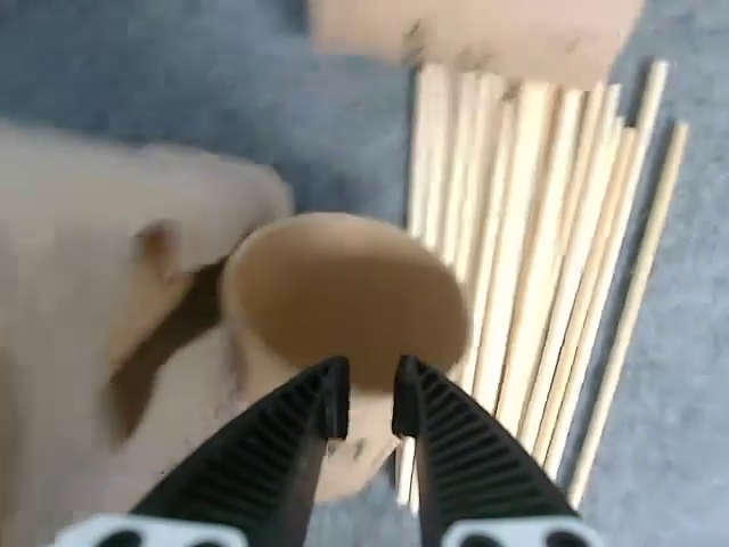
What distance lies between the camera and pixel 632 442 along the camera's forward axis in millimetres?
224

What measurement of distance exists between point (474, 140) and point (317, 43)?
0.238 ft

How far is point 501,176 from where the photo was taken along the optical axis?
0.207 m

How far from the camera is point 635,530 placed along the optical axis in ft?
0.760

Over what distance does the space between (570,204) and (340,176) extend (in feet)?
0.308

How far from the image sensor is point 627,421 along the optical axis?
223mm

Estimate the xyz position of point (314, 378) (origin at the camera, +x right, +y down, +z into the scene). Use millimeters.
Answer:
(-14, 24, 117)

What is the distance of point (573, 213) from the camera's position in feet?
0.683

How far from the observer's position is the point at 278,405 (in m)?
0.104

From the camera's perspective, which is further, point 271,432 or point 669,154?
point 669,154

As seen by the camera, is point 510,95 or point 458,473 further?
point 510,95

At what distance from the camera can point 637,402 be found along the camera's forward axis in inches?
8.71

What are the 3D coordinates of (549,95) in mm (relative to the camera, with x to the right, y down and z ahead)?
(66, -69, 199)

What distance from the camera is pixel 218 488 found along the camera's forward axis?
0.274ft

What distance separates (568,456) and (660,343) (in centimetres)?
6.2

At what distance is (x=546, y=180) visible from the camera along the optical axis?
207 millimetres

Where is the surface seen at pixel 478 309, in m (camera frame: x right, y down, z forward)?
(0.043, 0.015, 0.217)

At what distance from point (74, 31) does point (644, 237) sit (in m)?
0.244

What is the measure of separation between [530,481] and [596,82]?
161 millimetres

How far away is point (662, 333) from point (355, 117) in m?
0.155

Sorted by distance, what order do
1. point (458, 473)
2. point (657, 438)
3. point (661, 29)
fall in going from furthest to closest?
point (657, 438), point (661, 29), point (458, 473)

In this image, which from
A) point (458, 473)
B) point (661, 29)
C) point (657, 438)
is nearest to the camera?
point (458, 473)
